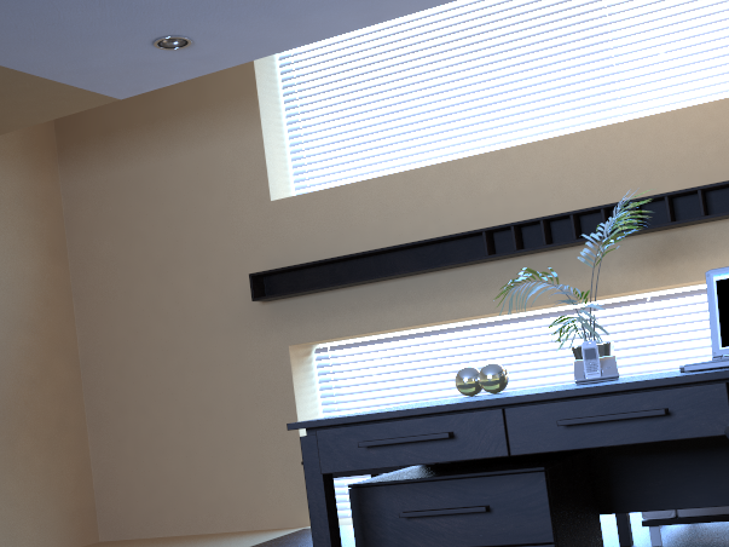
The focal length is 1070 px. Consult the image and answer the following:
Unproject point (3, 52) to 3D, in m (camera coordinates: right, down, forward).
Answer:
(-1.95, -1.19, 5.94)

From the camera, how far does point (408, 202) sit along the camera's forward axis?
790 cm

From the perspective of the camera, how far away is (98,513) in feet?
30.0

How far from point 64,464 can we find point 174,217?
7.33 feet

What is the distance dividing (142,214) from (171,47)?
3074 millimetres

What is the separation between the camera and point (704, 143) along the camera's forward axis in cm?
692

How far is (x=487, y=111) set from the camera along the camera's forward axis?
315 inches

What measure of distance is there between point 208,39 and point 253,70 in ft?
8.14

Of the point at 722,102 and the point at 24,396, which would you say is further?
the point at 24,396

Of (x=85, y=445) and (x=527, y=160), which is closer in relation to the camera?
(x=527, y=160)

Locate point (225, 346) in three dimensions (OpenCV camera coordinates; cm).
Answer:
(-111, 59, 860)

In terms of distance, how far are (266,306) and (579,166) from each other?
2692mm

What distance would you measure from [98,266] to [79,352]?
2.50 feet

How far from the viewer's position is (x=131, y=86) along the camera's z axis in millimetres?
6787

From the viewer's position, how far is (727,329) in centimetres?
302

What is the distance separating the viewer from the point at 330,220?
820 cm

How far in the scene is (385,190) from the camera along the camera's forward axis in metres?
7.99

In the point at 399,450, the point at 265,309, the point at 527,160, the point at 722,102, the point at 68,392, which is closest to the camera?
the point at 399,450

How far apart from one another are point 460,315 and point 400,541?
4.59 m

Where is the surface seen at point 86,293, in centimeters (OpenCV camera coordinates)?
(-238, 18, 928)

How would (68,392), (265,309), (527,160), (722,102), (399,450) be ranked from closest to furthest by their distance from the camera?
1. (399,450)
2. (722,102)
3. (527,160)
4. (265,309)
5. (68,392)

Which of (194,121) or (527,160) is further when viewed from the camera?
(194,121)

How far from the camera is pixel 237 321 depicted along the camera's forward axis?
855 centimetres
